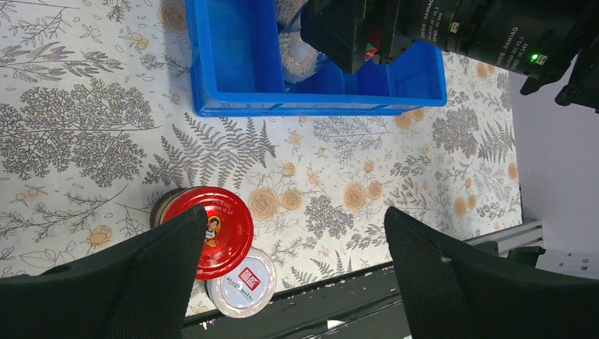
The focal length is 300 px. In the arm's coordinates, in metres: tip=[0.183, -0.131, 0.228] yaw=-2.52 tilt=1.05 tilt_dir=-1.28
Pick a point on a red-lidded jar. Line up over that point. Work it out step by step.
Red-lidded jar: pixel (229, 231)
Spot straight below the gripper: (239, 206)
Error right in the picture ≈ -0.007 m
Error up in the picture ≈ -0.018 m
Picture right, in the arm's axes = (cos(yaw), sin(yaw)) = (cos(-2.52), sin(-2.52)) = (-0.813, -0.582)
Picture up, in the arm's axes = (-sin(yaw), cos(yaw)) = (0.582, -0.813)
Move = error right × picture right + error up × picture up = -0.007 × (-0.813, -0.582) + (-0.018) × (0.582, -0.813) = (-0.005, 0.019) m
Goal = tip + move = (0.183, -0.131) + (-0.005, 0.019) = (0.178, -0.112) m
Length of the move = √((-0.005)² + 0.019²) = 0.01965 m
Lined up before moving (within 0.02 m)? 0.01965 < 0.02, so yes
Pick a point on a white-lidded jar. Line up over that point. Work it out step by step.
White-lidded jar: pixel (240, 292)
Spot straight below the gripper: (239, 206)
Error right in the picture ≈ 0.016 m
Error up in the picture ≈ -0.075 m
Picture right, in the arm's axes = (cos(yaw), sin(yaw)) = (cos(-2.52), sin(-2.52)) = (-0.813, -0.582)
Picture up, in the arm's axes = (-sin(yaw), cos(yaw)) = (0.582, -0.813)
Move = error right × picture right + error up × picture up = 0.016 × (-0.813, -0.582) + (-0.075) × (0.582, -0.813) = (-0.057, 0.052) m
Goal = tip + move = (0.183, -0.131) + (-0.057, 0.052) = (0.126, -0.079) m
Length of the move = √((-0.057)² + 0.052²) = 0.077 m
Lined up before moving (within 0.02 m)? 0.077 ≥ 0.02, so no
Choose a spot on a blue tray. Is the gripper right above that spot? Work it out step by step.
Blue tray: pixel (238, 21)
Spot straight below the gripper: (239, 206)
Error right in the picture ≈ 0.035 m
Error up in the picture ≈ 0.224 m
Picture right, in the arm's axes = (cos(yaw), sin(yaw)) = (cos(-2.52), sin(-2.52)) = (-0.813, -0.582)
Picture up, in the arm's axes = (-sin(yaw), cos(yaw)) = (0.582, -0.813)
Move = error right × picture right + error up × picture up = 0.035 × (-0.813, -0.582) + 0.224 × (0.582, -0.813) = (0.102, -0.202) m
Goal = tip + move = (0.183, -0.131) + (0.102, -0.202) = (0.285, -0.333) m
Length of the move = √(0.102² + (-0.202)²) = 0.226 m
Lined up (within 0.02 m)? 0.226 ≥ 0.02, so no
